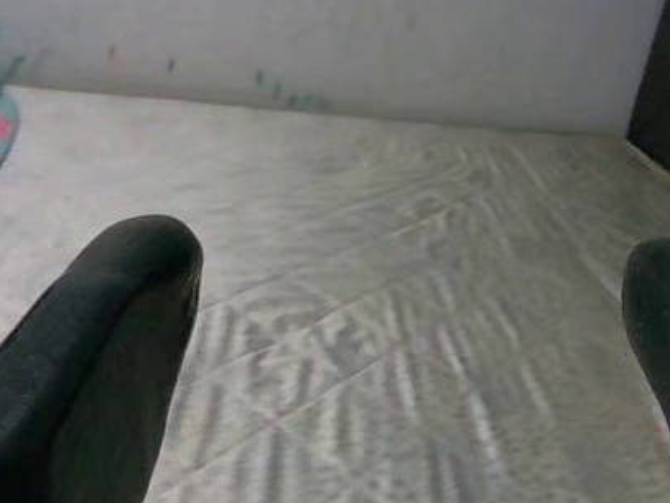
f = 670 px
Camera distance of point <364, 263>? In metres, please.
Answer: About 0.850 meters from the camera.
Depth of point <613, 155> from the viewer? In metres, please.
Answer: Its depth is about 1.288 meters.
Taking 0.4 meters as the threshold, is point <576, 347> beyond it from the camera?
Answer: Yes.
